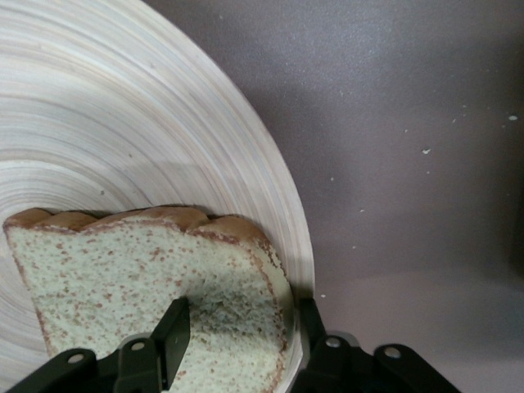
- To bring the round wooden plate at pixel column 123, row 119 to the middle of the view, should the image content be dragged left or right?
= right
- Which way, left or right, is the wrong direction to pan the camera to centre the round wooden plate at pixel column 123, row 119?
= right
